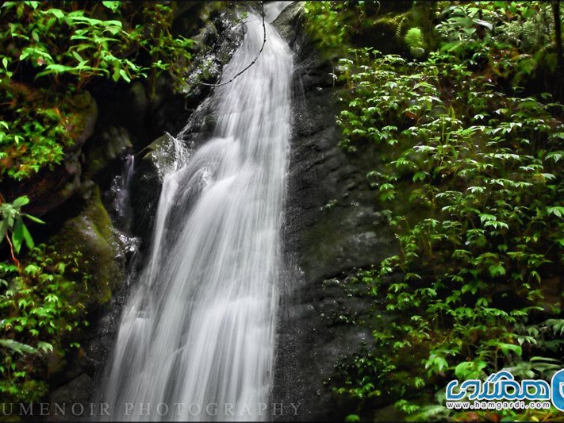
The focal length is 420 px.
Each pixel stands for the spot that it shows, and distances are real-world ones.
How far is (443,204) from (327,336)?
200 cm

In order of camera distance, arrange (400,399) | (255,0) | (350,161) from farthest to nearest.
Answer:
(255,0)
(350,161)
(400,399)

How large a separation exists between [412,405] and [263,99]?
18.2ft

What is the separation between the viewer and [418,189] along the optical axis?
194 inches

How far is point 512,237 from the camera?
172 inches

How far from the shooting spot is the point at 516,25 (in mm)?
5653

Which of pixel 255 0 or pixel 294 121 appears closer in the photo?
pixel 294 121

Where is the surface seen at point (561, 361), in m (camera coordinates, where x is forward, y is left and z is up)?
(3.71, -2.51, -1.35)

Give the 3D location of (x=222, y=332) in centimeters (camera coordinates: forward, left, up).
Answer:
(480, 68, -139)

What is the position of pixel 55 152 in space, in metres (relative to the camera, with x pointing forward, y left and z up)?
(5.45, 2.92, 0.76)

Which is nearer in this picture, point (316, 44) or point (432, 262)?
point (432, 262)

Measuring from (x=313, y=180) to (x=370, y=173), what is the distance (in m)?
0.82

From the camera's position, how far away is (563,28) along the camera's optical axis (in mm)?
5294

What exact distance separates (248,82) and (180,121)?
1.51 metres

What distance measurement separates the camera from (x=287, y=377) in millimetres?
4340

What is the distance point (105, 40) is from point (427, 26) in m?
4.75

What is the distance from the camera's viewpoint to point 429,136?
5.24 metres

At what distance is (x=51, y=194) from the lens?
18.2 ft

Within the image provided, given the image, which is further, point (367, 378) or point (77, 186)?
point (77, 186)

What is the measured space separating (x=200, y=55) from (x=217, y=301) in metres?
5.31

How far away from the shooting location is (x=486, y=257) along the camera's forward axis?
4255mm

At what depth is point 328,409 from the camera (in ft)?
13.2

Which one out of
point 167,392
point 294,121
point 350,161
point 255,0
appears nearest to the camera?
point 167,392
